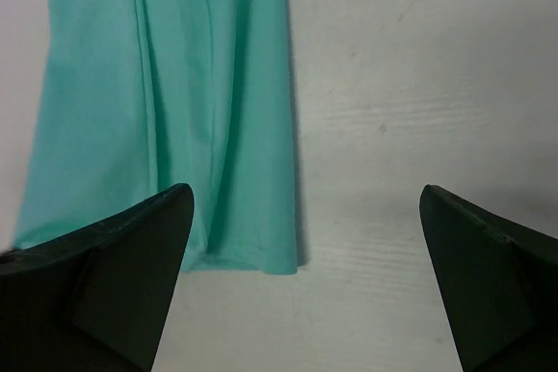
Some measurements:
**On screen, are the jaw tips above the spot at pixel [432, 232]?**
Yes.

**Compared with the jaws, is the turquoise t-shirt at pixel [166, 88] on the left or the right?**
Left.

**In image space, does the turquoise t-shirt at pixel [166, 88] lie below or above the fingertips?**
Above.

